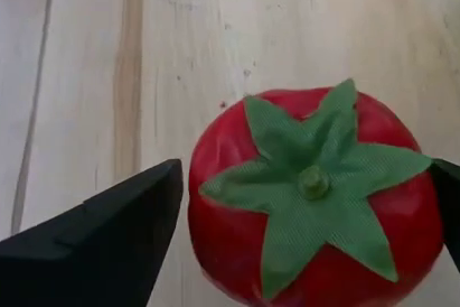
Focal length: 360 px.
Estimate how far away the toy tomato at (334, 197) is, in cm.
8.0
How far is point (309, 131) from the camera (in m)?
0.082
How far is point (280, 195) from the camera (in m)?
0.077
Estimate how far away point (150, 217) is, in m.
0.084
